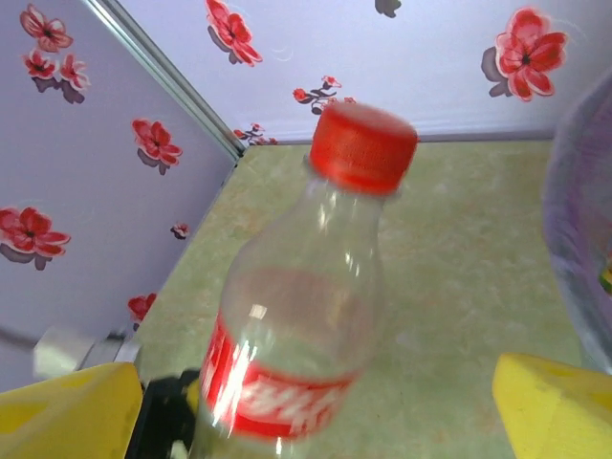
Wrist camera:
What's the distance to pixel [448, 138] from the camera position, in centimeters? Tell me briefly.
The range from the camera to pixel [448, 138] is 57.3 cm.

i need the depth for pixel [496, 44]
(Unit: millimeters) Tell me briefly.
From where the picture was taken, pixel [496, 44] is about 427 mm away.

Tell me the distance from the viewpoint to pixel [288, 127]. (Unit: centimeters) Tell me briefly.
Pixel [288, 127] has a depth from the camera of 73.9 cm.

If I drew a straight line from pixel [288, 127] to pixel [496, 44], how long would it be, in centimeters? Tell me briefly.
Measured point to point, pixel [288, 127] and pixel [496, 44] are 40.6 cm apart.

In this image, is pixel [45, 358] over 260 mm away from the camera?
No.

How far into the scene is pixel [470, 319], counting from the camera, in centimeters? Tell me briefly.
The camera is separated from pixel [470, 319] by 41.2 cm.

